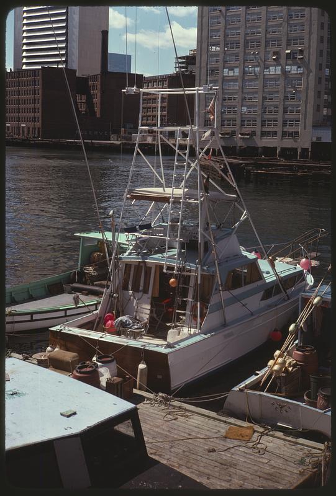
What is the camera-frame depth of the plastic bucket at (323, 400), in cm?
987.5
